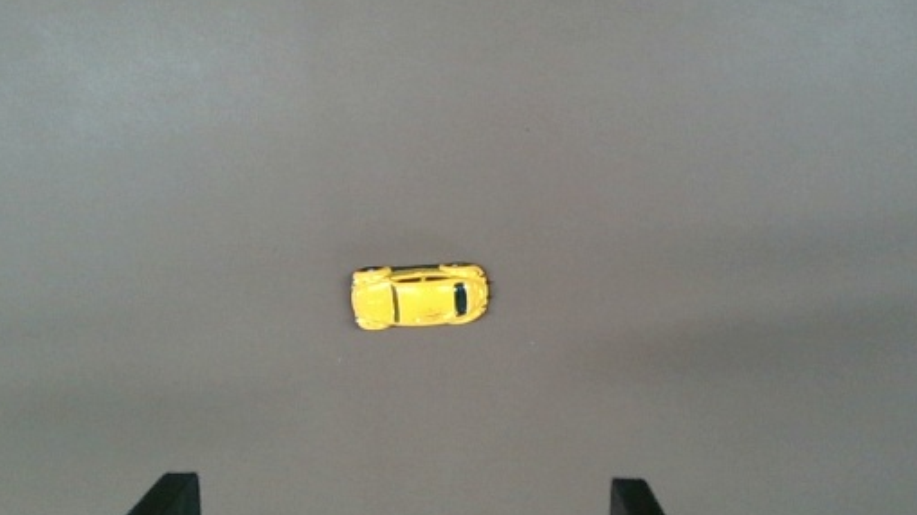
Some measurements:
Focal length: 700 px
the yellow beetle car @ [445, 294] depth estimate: 52.1 centimetres
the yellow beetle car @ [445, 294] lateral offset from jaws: right 0.6 centimetres
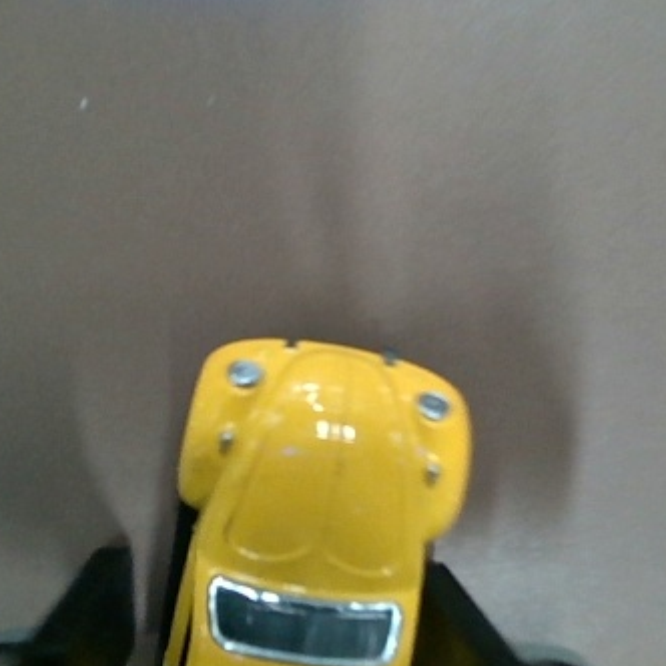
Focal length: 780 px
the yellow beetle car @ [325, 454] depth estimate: 11.3 centimetres
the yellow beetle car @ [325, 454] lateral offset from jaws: right 1.0 centimetres
